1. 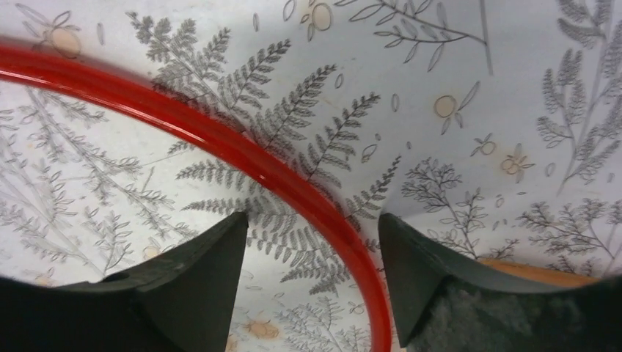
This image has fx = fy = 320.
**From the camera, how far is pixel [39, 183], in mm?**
approx. 146 millimeters

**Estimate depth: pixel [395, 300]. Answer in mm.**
approx. 118 millimeters

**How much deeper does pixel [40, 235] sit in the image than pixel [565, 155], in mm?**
approx. 35 millimeters

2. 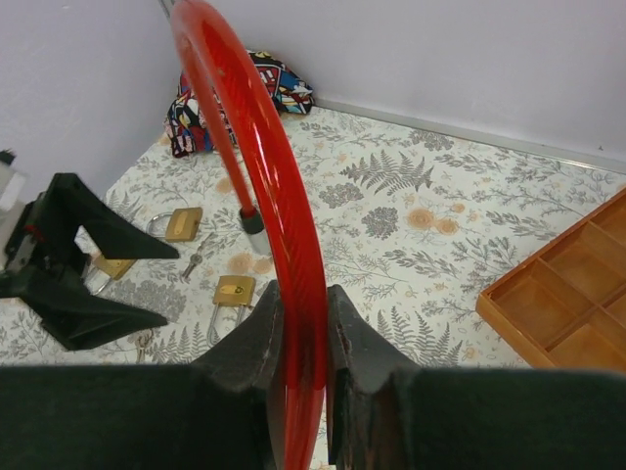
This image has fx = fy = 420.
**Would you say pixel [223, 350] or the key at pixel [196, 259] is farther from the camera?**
the key at pixel [196, 259]

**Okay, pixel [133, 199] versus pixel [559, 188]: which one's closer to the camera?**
pixel [559, 188]

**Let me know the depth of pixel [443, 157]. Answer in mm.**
approx. 702 millimeters

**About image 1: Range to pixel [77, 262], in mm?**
approx. 176 millimeters

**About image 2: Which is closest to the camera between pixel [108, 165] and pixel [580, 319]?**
pixel [580, 319]

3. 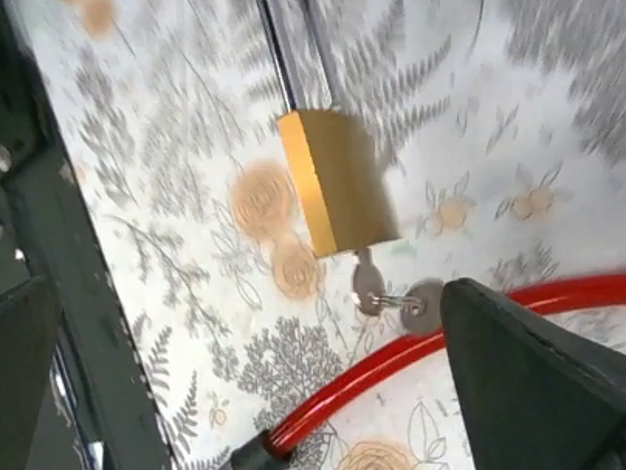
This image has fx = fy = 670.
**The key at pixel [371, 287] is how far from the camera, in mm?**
approx. 319 millimeters

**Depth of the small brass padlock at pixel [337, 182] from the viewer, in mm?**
approx. 208 millimeters

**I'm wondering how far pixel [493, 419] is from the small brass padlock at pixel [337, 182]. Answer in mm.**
approx. 102 millimeters

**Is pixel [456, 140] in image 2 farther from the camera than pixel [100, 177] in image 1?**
yes

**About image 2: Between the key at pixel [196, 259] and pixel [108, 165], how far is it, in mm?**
approx. 362 millimeters

